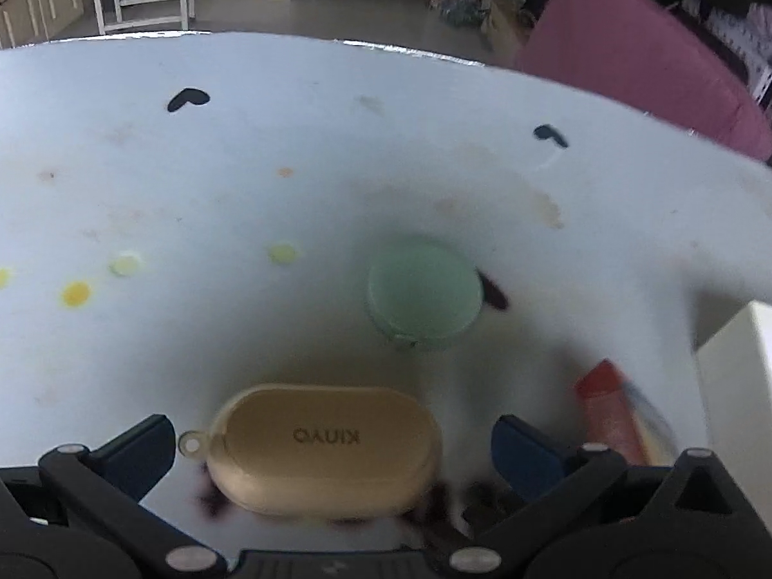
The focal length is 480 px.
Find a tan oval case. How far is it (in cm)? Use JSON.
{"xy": [324, 450], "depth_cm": 13.5}
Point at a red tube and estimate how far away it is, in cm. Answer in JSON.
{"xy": [614, 418], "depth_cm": 14.5}
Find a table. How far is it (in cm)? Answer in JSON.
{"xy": [141, 173], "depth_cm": 24.6}
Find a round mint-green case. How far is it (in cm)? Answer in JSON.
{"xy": [423, 300], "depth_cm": 19.7}
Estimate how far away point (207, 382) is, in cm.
18.2
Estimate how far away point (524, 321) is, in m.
0.213
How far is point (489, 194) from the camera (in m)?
0.260
